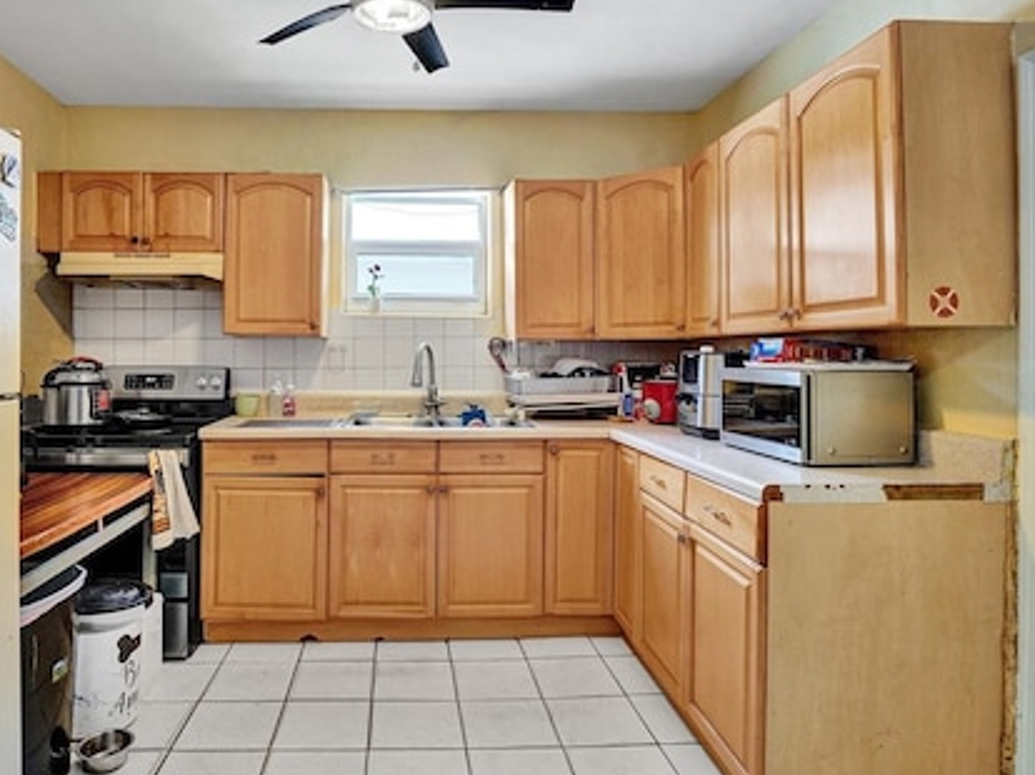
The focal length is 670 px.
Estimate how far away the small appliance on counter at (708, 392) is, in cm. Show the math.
Opposite edges: (709, 345), (709, 439)
Physical size ≈ 36.1 cm
Size in pixels = 439 − 345 = 94 px
Distance from the camera = focal length × physical size ÷ size in pixels = 670 × 36.1 ÷ 94 = 257.3 cm
